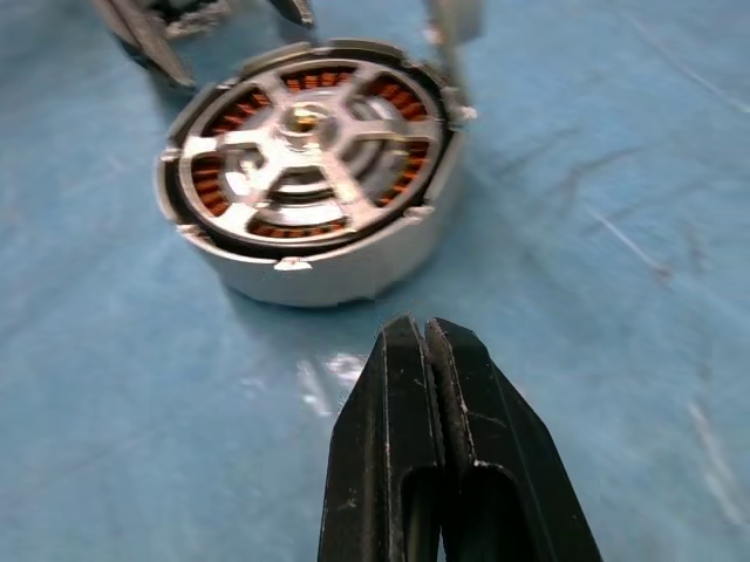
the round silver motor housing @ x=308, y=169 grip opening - 9.2 centimeters.
